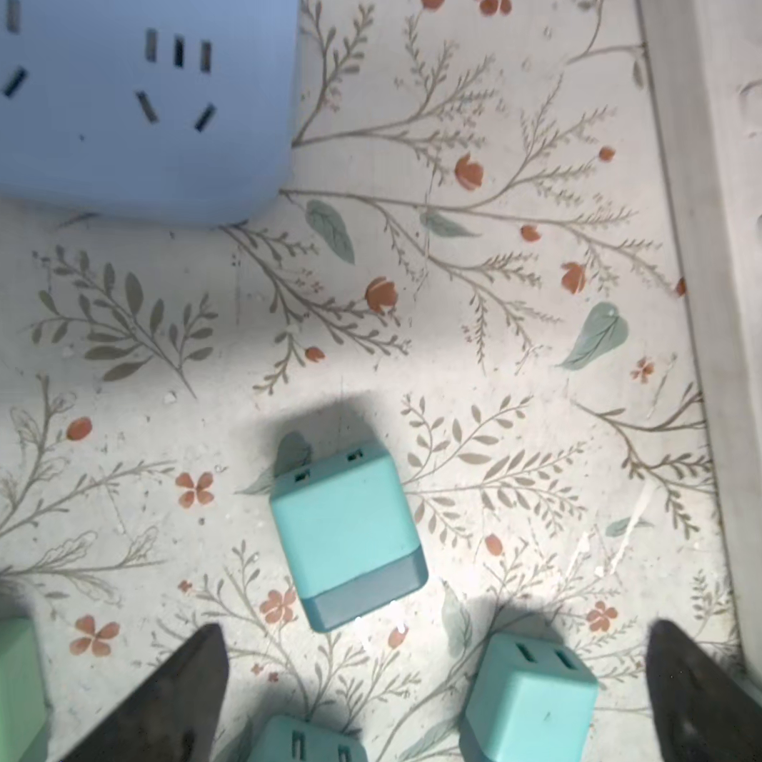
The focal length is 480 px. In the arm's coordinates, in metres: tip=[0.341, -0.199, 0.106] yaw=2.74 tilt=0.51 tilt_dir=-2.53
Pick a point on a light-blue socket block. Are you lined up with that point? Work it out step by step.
Light-blue socket block: pixel (68, 73)
Going straight down, the gripper lands at: (375, 537)
Error right in the picture ≈ -0.076 m
Error up in the picture ≈ 0.120 m
Picture right, in the arm's axes = (cos(yaw), sin(yaw)) = (cos(2.74), sin(2.74)) = (-0.920, 0.391)
Picture up, in the arm's axes = (-sin(yaw), cos(yaw)) = (-0.391, -0.920)
Move = error right * picture right + error up * picture up = -0.076 * (-0.920, 0.391) + 0.120 * (-0.391, -0.920) = (0.023, -0.140) m
Goal = tip + move = (0.341, -0.199) + (0.023, -0.140) = (0.364, -0.339) m
Distance to move = sqrt(0.023^2 + (-0.140)^2) = 0.142 m
Lined up (within 0.02 m)? 0.142 >= 0.02, so no
